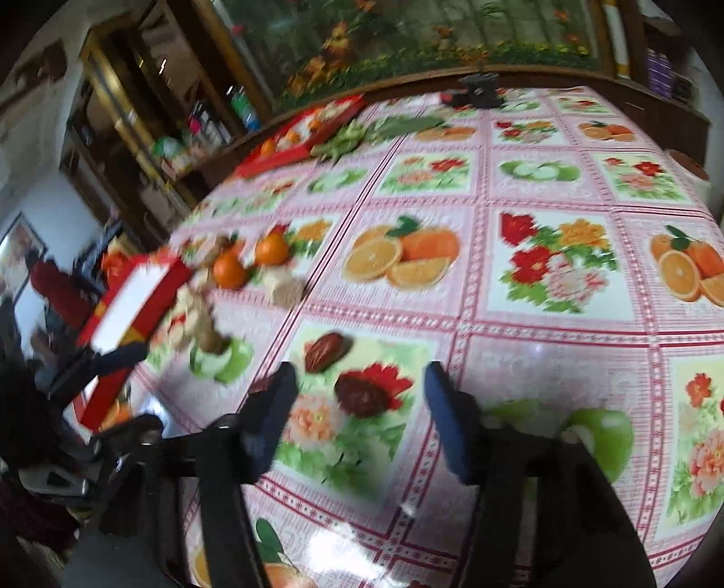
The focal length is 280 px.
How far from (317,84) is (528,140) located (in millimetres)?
1284

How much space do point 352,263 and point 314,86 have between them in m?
1.385

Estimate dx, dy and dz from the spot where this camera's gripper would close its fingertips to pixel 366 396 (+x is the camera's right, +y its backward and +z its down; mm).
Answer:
(3, -8, 14)

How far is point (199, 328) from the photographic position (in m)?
0.222

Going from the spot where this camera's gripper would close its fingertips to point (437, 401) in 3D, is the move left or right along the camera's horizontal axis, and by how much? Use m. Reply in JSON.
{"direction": "right", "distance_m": 0.029}

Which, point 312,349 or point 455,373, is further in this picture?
point 312,349

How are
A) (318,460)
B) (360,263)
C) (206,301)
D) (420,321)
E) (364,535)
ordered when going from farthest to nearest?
(206,301) > (360,263) > (420,321) > (318,460) > (364,535)

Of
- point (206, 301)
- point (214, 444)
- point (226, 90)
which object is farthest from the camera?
point (226, 90)

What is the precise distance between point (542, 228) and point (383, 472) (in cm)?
19.3

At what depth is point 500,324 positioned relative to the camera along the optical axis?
0.142 metres

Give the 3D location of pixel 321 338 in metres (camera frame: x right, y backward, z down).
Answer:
(-0.023, -0.169, 0.024)

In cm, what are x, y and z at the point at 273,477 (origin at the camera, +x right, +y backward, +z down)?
(-4.8, -12.9, 10.1)

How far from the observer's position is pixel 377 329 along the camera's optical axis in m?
0.172

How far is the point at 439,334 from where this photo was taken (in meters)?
0.154

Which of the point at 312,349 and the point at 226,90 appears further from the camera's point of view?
the point at 226,90

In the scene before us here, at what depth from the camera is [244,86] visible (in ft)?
3.617

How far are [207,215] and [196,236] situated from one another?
0.071 meters

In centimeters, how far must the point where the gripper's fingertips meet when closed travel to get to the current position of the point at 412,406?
3.2

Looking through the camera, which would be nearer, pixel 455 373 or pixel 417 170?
pixel 455 373

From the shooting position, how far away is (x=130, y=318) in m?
0.320

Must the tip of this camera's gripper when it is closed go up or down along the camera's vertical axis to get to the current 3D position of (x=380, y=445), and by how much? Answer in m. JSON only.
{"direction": "down", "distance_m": 0.037}

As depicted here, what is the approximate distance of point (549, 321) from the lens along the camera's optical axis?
0.425 ft

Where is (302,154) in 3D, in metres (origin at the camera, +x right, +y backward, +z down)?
(-0.096, -0.421, -0.243)

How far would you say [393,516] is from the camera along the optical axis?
0.099 metres

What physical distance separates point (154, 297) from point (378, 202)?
281 mm

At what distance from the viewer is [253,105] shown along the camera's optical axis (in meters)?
1.200

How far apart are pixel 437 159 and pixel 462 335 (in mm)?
229
